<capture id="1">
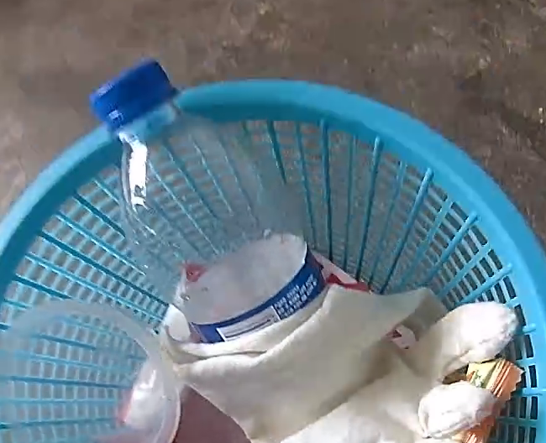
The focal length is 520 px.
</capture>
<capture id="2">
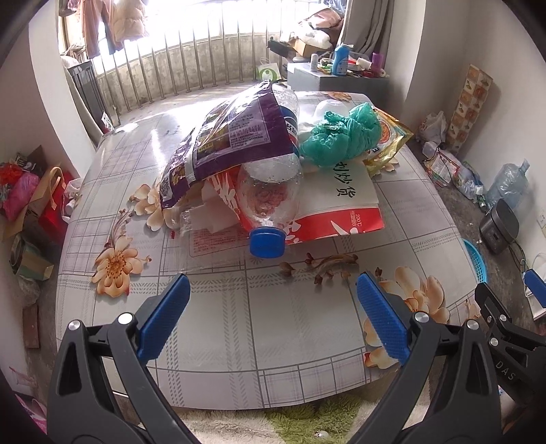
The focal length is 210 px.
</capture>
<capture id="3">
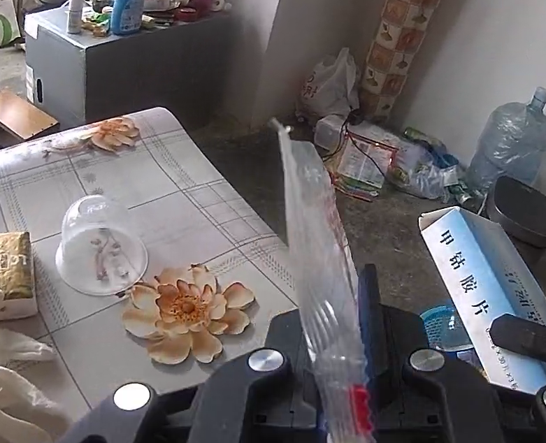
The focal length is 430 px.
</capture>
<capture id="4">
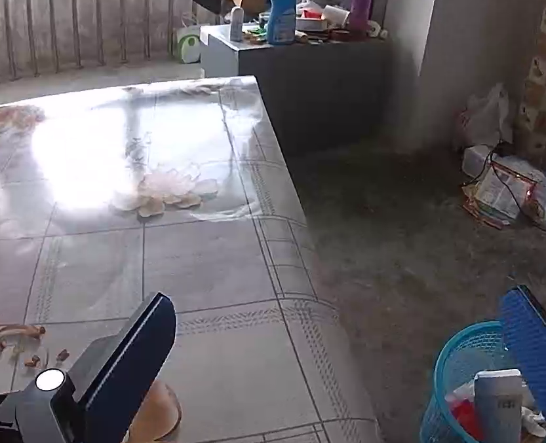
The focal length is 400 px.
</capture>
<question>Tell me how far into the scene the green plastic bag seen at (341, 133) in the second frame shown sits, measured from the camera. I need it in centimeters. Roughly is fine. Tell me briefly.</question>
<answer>About 20 cm from the camera.</answer>
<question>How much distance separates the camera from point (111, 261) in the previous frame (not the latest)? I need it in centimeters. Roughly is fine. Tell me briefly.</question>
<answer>Depth: 37 cm.</answer>
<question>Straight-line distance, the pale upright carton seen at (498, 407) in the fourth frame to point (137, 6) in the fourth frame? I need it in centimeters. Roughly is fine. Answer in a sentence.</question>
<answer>It comes to 252 cm.</answer>
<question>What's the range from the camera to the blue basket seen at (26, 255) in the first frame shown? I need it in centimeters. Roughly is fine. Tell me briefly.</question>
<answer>22 cm from the camera.</answer>
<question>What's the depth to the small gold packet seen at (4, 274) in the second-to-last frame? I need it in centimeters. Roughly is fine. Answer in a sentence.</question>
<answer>It's roughly 29 cm from the lens.</answer>
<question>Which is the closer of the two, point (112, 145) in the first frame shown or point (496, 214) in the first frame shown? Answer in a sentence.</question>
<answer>Point (496, 214) in the first frame shown is nearer.</answer>
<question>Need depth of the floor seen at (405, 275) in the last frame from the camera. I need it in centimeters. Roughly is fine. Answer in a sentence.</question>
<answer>The depth is 98 cm.</answer>
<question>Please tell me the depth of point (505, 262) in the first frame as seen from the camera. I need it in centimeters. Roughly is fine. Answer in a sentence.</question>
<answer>It's roughly 18 cm from the lens.</answer>
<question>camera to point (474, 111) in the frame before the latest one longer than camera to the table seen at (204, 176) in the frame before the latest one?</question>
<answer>Yes</answer>
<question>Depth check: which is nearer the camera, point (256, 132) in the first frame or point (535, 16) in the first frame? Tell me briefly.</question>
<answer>Going with point (256, 132) in the first frame.</answer>
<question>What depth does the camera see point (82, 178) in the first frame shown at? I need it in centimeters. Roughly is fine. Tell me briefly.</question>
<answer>Close to 21 cm.</answer>
